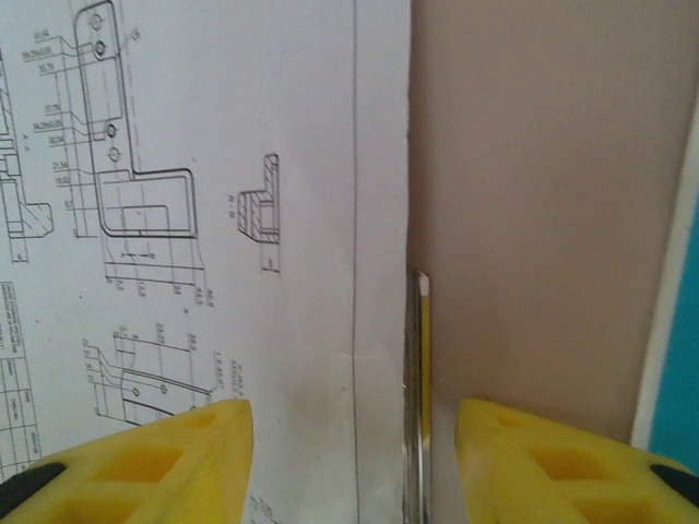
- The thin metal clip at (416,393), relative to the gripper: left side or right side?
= right
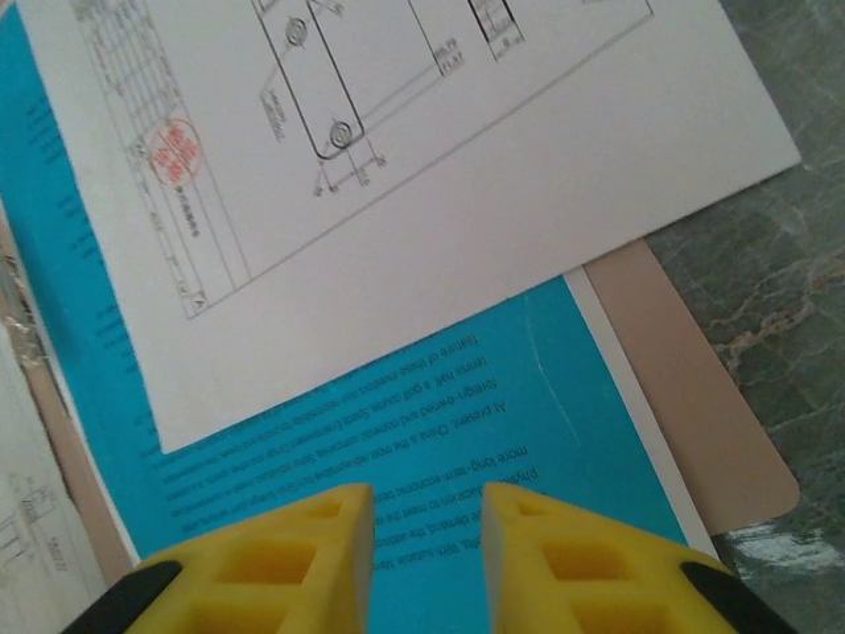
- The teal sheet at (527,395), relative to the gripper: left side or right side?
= right
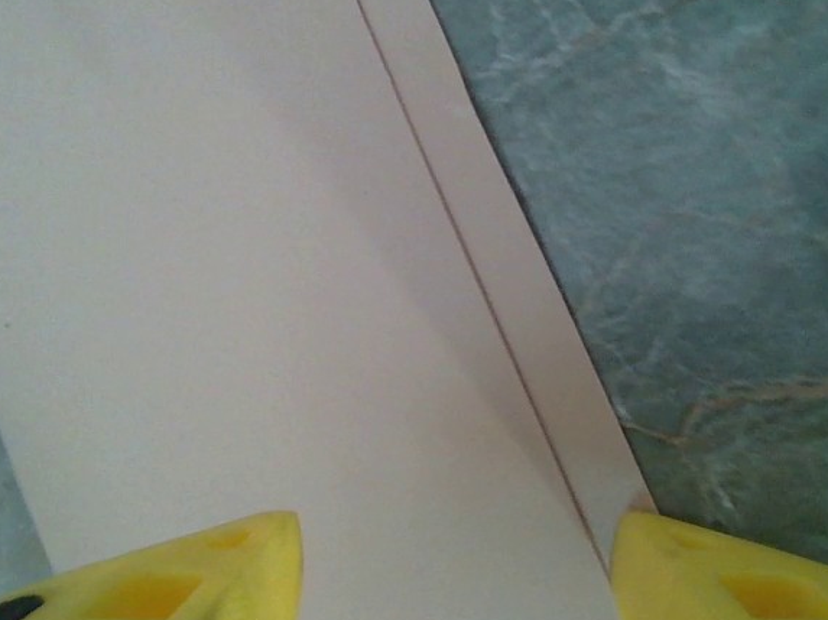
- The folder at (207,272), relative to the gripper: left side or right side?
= left
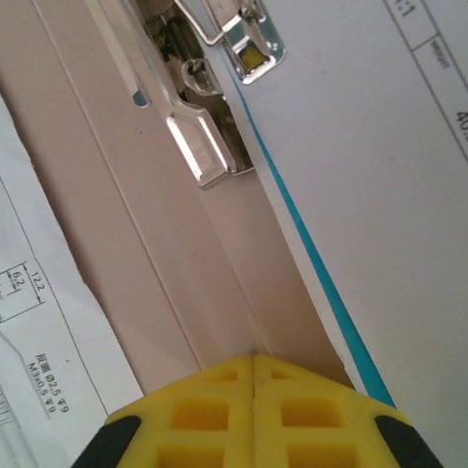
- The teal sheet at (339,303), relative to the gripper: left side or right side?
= right
